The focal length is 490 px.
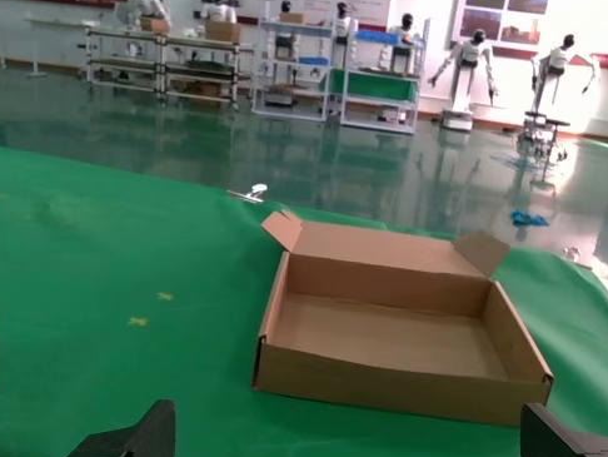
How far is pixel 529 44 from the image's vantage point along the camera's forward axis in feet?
16.426

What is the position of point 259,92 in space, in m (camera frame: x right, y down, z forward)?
(-0.476, -1.474, 5.287)

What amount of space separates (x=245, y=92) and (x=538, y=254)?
500.6 cm

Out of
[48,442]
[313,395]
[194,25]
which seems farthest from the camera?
[194,25]

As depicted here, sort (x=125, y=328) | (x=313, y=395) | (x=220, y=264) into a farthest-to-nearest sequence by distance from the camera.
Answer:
(x=220, y=264) → (x=125, y=328) → (x=313, y=395)

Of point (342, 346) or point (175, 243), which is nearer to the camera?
point (342, 346)

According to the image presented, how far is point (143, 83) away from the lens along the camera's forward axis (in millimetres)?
5406

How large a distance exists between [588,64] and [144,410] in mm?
5600

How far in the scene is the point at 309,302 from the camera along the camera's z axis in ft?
1.829

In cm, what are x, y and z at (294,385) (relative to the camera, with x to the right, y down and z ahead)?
(-0.7, 12.8, 40.6)

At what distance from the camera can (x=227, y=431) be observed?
36.8 centimetres

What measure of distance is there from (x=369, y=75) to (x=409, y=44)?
1.665 feet

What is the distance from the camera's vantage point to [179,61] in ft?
17.249

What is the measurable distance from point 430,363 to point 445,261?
0.542ft

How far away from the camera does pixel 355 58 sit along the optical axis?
5018 millimetres

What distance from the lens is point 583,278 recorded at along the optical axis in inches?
27.31

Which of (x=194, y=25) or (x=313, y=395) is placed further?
(x=194, y=25)

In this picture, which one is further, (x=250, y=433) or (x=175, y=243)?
(x=175, y=243)

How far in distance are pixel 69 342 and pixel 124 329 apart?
4.7 centimetres

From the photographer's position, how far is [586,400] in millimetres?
444

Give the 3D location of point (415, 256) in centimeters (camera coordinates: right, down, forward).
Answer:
(14.1, 3.4, 61.0)

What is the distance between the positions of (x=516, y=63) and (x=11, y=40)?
18.429 ft

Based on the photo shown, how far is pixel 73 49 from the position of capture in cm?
555.1
